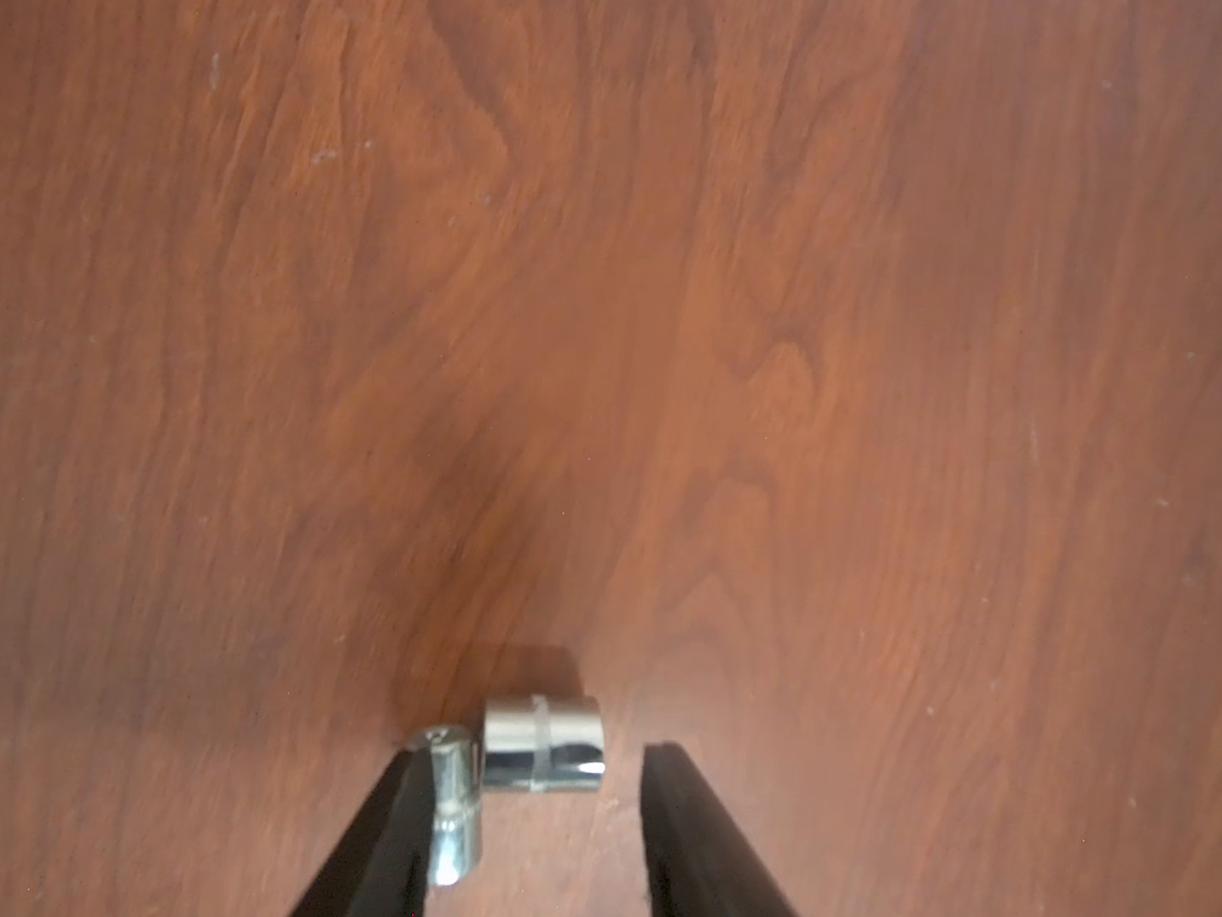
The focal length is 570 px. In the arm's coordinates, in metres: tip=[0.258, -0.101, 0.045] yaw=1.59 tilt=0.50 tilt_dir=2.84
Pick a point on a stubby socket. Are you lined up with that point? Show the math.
Stubby socket: pixel (543, 744)
Going straight down, the gripper lands at: (527, 705)
Error right in the picture ~ 0.003 m
Error up in the picture ~ -0.006 m
Picture right, in the arm's axes = (cos(yaw), sin(yaw)) = (cos(1.59), sin(1.59)) = (-0.019, 1.000)
Picture up, in the arm's axes = (-sin(yaw), cos(yaw)) = (-1.000, -0.019)
Move = error right * picture right + error up * picture up = 0.003 * (-0.019, 1.000) + (-0.006) * (-1.000, -0.019) = (0.006, 0.003) m
Goal = tip + move = (0.258, -0.101) + (0.006, 0.003) = (0.264, -0.098) m
Length of the move = sqrt(0.006**2 + 0.003**2) = 0.007 m
Lined up (within 0.02 m)? 0.007 < 0.02, so yes
